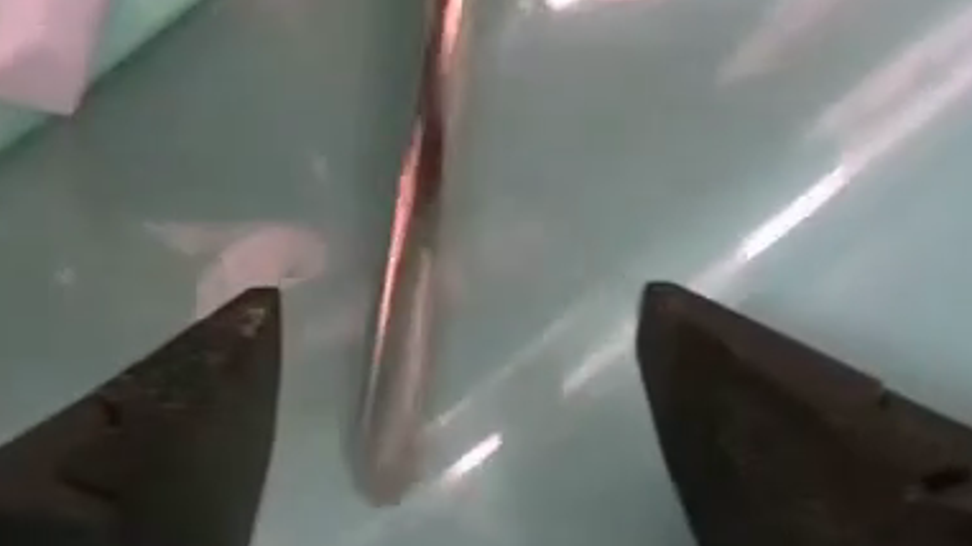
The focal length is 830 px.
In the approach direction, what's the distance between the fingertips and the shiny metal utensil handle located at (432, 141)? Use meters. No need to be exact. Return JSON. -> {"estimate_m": 0.03}
